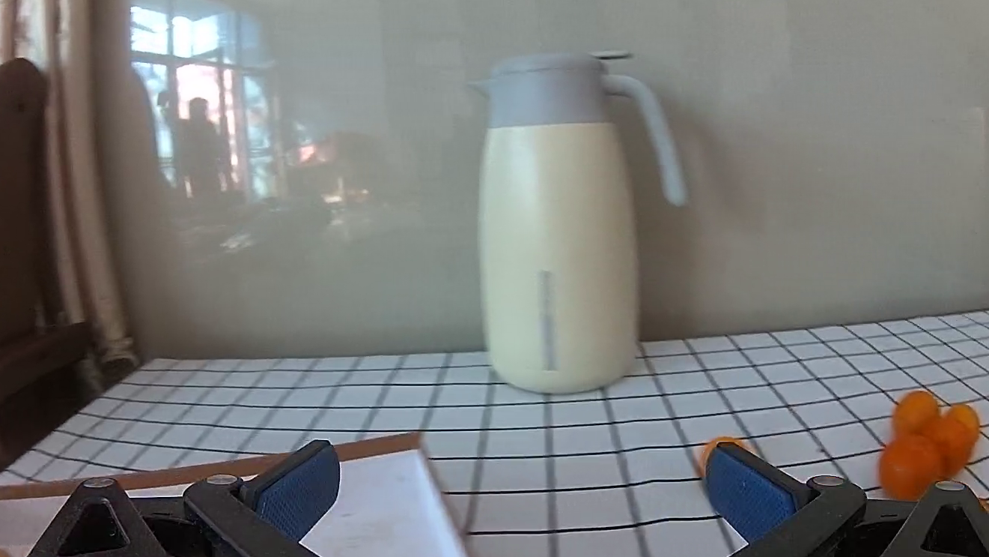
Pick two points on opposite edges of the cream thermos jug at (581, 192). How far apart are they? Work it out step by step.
Physical span ~ 26.6 cm
Edge pixels: (578, 54), (587, 389)
Span in the image = sqrt((587 - 578)**2 + (389 - 54)**2) = 335 px
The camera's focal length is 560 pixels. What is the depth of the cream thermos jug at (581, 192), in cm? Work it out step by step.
Depth = focal length * physical span / span in the image = 560 * 26.6 / 335 = 44.5 cm
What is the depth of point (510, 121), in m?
0.419
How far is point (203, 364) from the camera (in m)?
0.558
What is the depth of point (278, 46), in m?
0.518
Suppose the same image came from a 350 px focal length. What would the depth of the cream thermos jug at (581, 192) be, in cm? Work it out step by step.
Depth = focal length * physical span / span in the image = 350 * 26.6 / 335 = 27.8 cm
